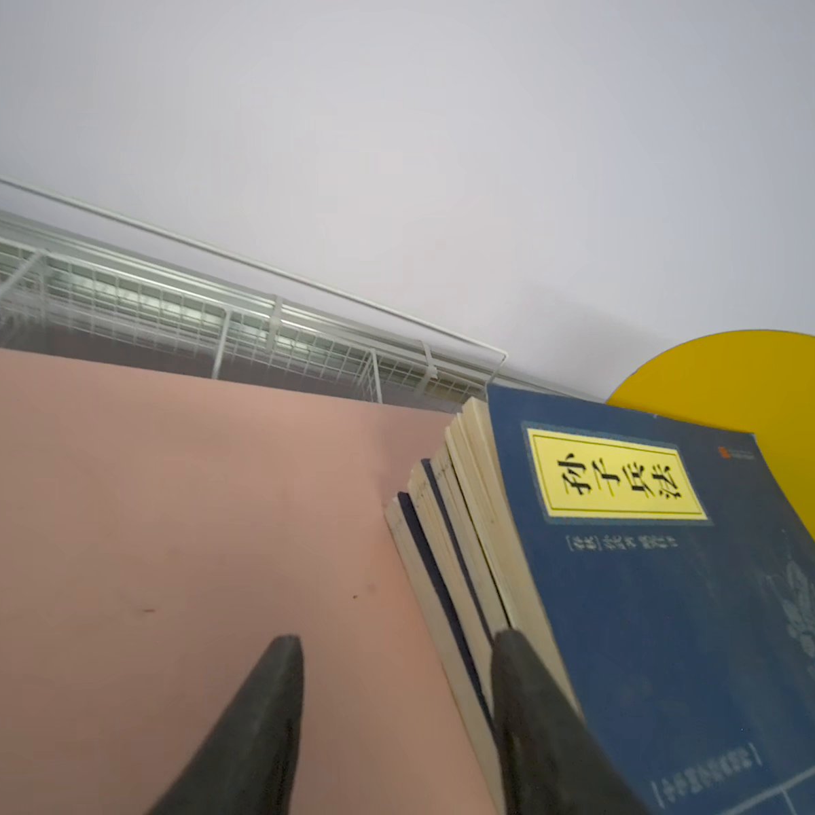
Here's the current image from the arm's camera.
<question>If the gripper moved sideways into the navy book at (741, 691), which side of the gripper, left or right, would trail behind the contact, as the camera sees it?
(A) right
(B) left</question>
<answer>(B) left</answer>
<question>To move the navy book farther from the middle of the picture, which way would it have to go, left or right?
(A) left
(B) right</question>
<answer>(B) right</answer>
